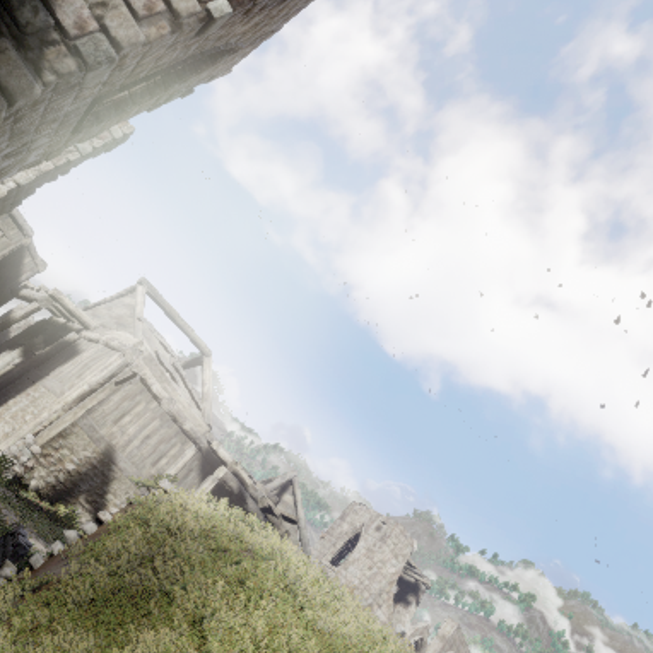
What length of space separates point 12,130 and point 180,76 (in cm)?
403

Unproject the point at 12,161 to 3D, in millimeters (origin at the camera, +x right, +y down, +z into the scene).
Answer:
(-5317, -2862, 9200)

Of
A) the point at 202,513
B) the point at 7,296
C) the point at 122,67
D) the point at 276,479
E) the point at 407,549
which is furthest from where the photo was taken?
the point at 407,549

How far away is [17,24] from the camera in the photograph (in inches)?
216

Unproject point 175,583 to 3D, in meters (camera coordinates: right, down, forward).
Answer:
(-1.54, 2.58, 6.19)

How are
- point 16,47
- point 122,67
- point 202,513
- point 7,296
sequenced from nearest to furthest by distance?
1. point 16,47
2. point 122,67
3. point 202,513
4. point 7,296

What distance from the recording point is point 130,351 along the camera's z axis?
67.4ft

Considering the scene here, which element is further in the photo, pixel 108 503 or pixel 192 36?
pixel 108 503

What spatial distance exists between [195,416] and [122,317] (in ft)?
17.5

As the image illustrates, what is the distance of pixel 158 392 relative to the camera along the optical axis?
21.4 meters

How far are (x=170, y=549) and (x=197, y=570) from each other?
855mm

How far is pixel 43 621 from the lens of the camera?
616 centimetres

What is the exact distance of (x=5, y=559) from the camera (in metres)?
9.22

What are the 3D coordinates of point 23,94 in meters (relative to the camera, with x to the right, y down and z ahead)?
(-3.19, -2.47, 5.60)

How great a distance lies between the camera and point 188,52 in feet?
26.2

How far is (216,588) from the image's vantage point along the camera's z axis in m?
6.30

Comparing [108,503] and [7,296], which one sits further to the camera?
[7,296]

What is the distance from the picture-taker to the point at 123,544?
7.65m

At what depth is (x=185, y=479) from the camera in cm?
2288

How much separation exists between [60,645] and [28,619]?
2.38 ft

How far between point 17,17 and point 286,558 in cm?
694

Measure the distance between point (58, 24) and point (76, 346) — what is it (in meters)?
19.3

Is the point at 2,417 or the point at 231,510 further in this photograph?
the point at 2,417
